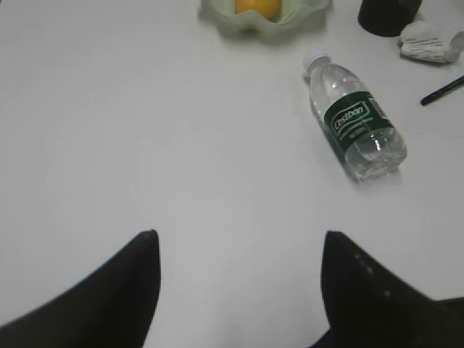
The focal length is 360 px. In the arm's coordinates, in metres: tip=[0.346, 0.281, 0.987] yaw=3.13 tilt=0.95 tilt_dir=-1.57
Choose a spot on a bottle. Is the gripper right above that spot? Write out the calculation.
Bottle: pixel (366, 138)
Spot straight below the gripper: (236, 343)
Error right in the picture ≈ 0.131 m
Error up in the picture ≈ 0.184 m
Picture right, in the arm's axes = (cos(yaw), sin(yaw)) = (cos(3.13), sin(3.13)) = (-1.000, 0.012)
Picture up, in the arm's axes = (-sin(yaw), cos(yaw)) = (-0.012, -1.000)
Move = error right × picture right + error up × picture up = 0.131 × (-1.000, 0.012) + 0.184 × (-0.012, -1.000) = (-0.133, -0.182) m
New position = tip + move = (0.346, 0.281) + (-0.133, -0.182) = (0.213, 0.099) m
Distance to move = √((-0.133)² + (-0.182)²) = 0.225 m
Lined up (within 0.02 m)? 0.225 ≥ 0.02, so no
